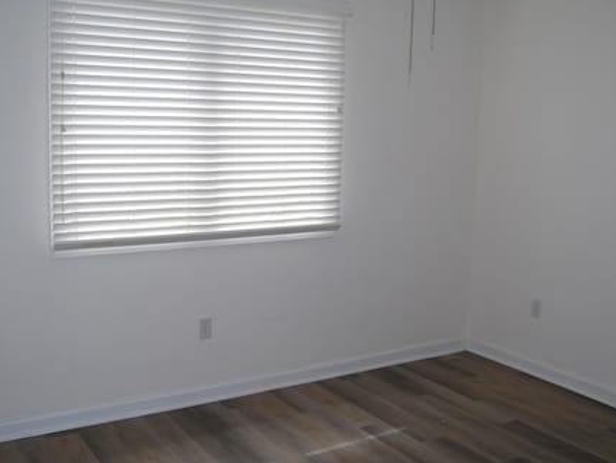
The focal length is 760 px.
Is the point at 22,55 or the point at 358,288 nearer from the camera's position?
the point at 22,55

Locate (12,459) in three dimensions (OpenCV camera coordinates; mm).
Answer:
(-1297, 999, 3342)

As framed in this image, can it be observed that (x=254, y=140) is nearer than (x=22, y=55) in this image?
No

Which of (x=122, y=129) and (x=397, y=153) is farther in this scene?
(x=397, y=153)

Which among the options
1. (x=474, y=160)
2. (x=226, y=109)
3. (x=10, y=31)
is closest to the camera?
(x=10, y=31)

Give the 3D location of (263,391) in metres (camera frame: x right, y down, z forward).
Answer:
(-0.25, 0.89, 4.24)

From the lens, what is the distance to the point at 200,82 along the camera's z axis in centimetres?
380

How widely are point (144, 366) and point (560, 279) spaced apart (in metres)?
2.43

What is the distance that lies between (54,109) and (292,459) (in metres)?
1.91

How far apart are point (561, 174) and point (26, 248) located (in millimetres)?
2942

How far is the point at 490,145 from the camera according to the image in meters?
4.84

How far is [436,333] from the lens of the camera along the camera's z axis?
4.95 m

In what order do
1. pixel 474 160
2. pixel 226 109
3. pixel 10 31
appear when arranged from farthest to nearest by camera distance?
pixel 474 160
pixel 226 109
pixel 10 31

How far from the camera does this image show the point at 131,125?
363cm

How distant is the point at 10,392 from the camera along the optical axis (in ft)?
11.5

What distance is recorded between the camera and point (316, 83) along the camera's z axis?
4.20 metres

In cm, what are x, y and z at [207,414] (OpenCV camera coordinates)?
(-51, 94, 390)

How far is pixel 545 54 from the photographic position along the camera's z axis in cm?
444

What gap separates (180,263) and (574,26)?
256 centimetres

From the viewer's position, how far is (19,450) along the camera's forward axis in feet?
11.2

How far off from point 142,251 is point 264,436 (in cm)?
108

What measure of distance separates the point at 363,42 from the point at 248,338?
71.2 inches

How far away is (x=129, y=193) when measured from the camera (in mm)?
3674
